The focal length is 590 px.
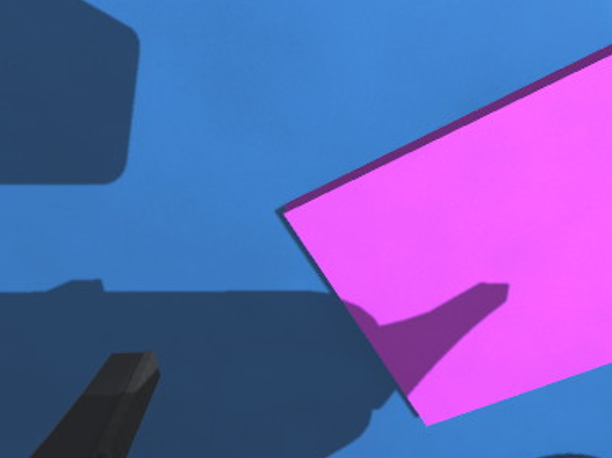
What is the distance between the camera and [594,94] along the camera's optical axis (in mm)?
134

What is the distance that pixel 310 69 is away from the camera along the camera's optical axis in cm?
14.4

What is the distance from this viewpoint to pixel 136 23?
0.144 meters

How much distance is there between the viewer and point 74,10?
5.67 inches

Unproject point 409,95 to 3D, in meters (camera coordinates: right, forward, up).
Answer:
(0.026, 0.145, 0.032)

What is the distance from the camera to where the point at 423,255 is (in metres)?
0.159

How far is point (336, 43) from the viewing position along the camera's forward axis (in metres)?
0.141

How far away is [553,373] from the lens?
175 millimetres

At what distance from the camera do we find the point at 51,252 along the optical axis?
178 millimetres
